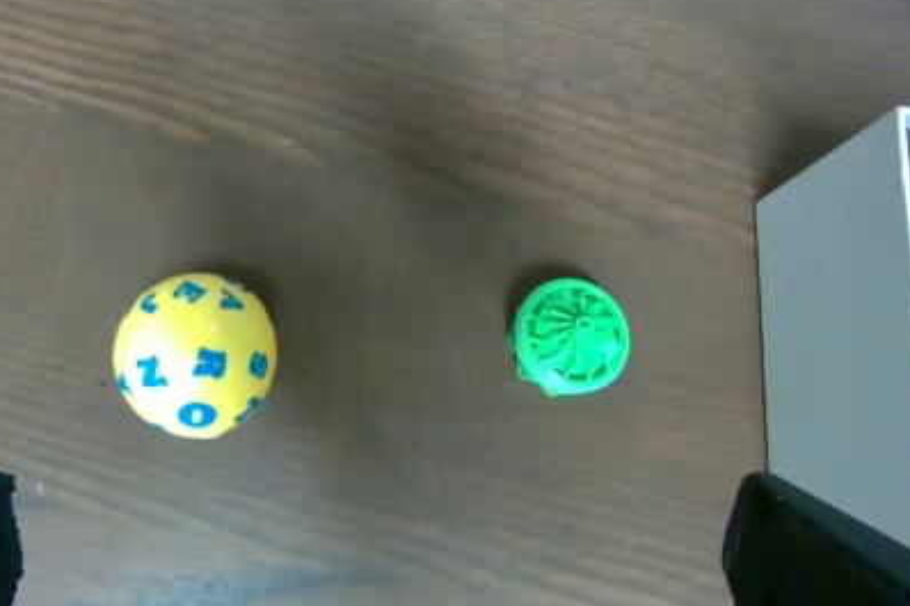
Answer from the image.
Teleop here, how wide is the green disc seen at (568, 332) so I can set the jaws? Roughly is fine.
Best guess: 0.05m.
